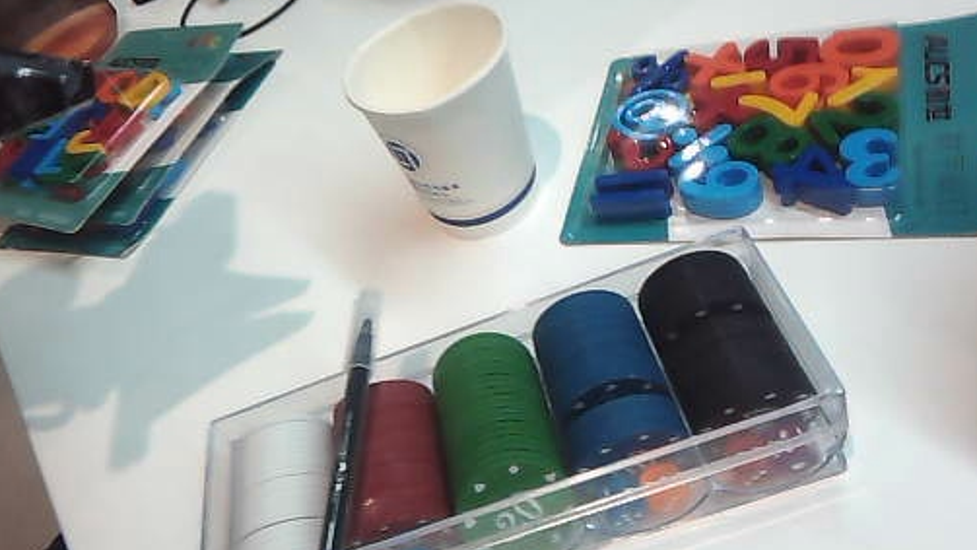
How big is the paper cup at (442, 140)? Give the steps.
Actual size ≈ 9.9 cm
Opposite edges: (414, 14), (464, 232)
Apparent size = √((464 - 414)² + (232 - 14)²) = 224 px
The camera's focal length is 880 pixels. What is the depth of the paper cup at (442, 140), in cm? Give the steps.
Depth = focal length × actual size / apparent size = 880 × 9.9 / 224 = 38.9 cm
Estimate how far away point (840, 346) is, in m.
0.304
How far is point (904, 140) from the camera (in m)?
0.351
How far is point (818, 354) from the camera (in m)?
0.259
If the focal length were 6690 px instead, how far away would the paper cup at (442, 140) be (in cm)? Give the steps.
Depth = focal length × actual size / apparent size = 6690 × 9.9 / 224 = 295.7 cm
